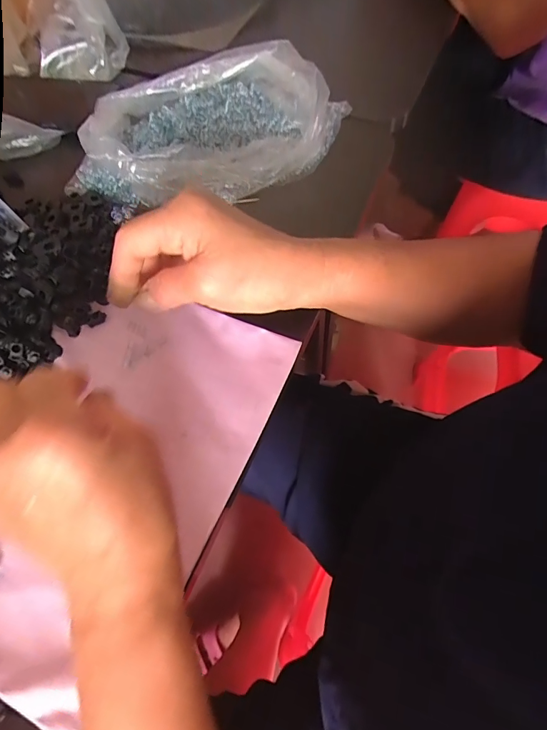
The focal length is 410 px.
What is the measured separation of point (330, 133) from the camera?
0.39 meters

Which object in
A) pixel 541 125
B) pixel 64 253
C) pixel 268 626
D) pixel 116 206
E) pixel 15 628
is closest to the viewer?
pixel 15 628

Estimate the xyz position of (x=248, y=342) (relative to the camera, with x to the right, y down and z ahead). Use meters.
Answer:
(-0.019, -0.017, 0.309)

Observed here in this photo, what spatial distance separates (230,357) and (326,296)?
0.09m

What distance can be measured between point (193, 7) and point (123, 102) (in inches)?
7.26

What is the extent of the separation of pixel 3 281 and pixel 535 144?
75.2 cm

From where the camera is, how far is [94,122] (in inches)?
13.98

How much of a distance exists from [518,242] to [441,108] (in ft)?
1.68

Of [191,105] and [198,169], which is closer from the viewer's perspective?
[198,169]

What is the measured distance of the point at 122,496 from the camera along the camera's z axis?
0.18m

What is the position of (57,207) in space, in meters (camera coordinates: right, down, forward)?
(-0.199, -0.145, 0.379)

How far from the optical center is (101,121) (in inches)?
14.20

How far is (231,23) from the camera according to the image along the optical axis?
475 mm

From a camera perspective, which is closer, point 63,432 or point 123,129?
point 63,432

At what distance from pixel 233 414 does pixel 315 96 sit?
0.28 m

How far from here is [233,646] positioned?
0.74m

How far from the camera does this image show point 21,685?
0.22 m

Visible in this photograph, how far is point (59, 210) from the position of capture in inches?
14.85

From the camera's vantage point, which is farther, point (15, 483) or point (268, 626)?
point (268, 626)

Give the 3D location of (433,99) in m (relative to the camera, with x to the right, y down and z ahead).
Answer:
(0.270, -0.446, 0.692)

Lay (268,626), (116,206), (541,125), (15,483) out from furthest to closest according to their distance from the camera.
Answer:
1. (268,626)
2. (541,125)
3. (116,206)
4. (15,483)

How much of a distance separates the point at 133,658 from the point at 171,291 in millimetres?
184

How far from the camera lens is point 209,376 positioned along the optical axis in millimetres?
298
